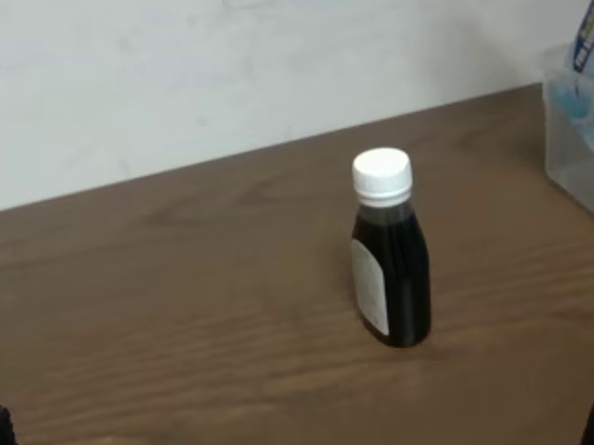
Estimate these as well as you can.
Ignore everything else; how wide is the bottle @ [387, 248]?
[1] 5.9 cm
[2] 8.6 cm
[3] 12.4 cm
[4] 4.0 cm
[4] 4.0 cm
